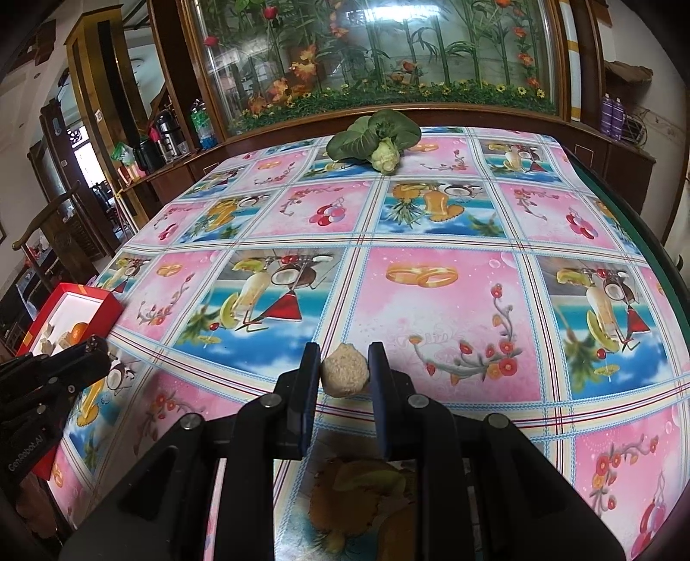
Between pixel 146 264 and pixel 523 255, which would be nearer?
pixel 523 255

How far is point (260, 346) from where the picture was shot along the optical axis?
0.551ft

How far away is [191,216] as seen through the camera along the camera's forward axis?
382mm

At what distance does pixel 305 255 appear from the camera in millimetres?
227

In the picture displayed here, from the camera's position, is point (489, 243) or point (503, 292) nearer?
point (503, 292)

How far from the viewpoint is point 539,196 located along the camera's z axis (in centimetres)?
23.9

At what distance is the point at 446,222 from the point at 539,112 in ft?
3.834

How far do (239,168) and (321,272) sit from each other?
42.4 cm

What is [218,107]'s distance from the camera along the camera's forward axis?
108.0 cm

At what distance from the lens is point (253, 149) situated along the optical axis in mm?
1184

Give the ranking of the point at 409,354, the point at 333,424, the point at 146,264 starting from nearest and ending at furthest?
the point at 333,424 → the point at 409,354 → the point at 146,264

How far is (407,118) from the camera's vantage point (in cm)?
30.1

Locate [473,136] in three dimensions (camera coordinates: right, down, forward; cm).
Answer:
(22.0, -24.9, 35.5)

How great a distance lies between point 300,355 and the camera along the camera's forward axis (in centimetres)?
15.8

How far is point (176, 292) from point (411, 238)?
23.3 centimetres

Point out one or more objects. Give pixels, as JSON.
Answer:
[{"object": "red box", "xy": [108, 309]}]

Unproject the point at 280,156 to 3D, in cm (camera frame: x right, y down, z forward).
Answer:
(-12.2, -25.2, 47.0)

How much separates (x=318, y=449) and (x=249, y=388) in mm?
58
